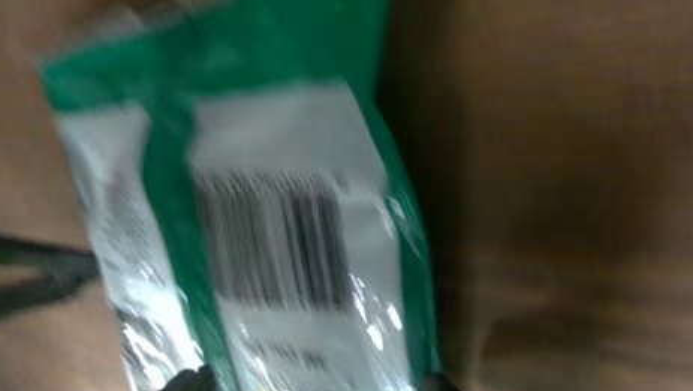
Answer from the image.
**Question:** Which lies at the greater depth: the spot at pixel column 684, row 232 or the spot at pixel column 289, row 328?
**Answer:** spot at pixel column 289, row 328

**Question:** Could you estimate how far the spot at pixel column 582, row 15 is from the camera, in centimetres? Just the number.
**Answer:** 7.3

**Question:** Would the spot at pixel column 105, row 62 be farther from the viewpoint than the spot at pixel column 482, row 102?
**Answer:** Yes.

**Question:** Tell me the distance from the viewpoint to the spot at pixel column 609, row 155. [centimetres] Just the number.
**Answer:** 7.5

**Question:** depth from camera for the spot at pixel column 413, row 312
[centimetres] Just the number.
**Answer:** 9.4

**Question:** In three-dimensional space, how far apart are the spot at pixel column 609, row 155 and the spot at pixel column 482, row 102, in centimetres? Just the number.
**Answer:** 2.1

